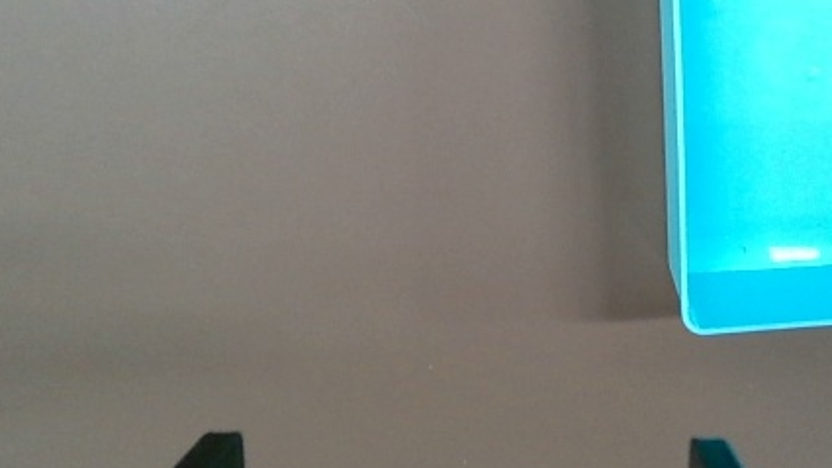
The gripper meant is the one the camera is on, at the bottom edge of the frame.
How much lateral travel brings the tool tip in line with the bin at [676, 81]? Measure in metres. A rough figure will do.
right by 0.12 metres
If we only count the gripper's forward direction, how far is the bin from the fingertips? Measure in metres. A rough figure will do.
0.36 metres
